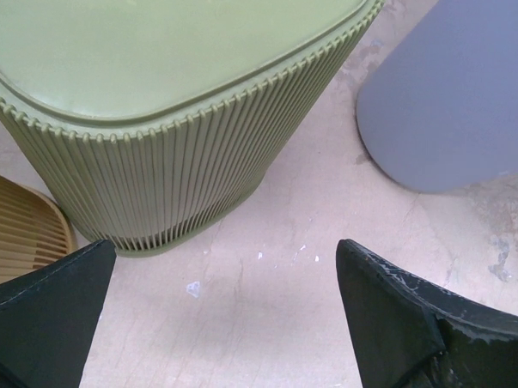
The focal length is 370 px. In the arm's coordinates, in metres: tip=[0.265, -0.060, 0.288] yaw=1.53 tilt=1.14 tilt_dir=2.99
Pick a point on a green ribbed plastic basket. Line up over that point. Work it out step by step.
Green ribbed plastic basket: at (149, 78)
Spot straight below the gripper: (178, 277)
Offset right in the picture ~ -0.034 m
Offset up in the picture ~ 0.058 m
Picture right, in the arm's axes = (cos(yaw), sin(yaw)) = (cos(1.53), sin(1.53)) = (0.041, 0.999)
Picture up, in the arm's axes = (-sin(yaw), cos(yaw)) = (-0.999, 0.041)
Move = offset right * picture right + offset up * picture up = -0.034 * (0.041, 0.999) + 0.058 * (-0.999, 0.041) = (-0.059, -0.032) m
New position = tip + move = (0.265, -0.060) + (-0.059, -0.032) = (0.206, -0.092) m
Length of the move = sqrt((-0.059)**2 + (-0.032)**2) = 0.067 m
Lined up before moving (within 0.02 m)? 0.067 >= 0.02, so no
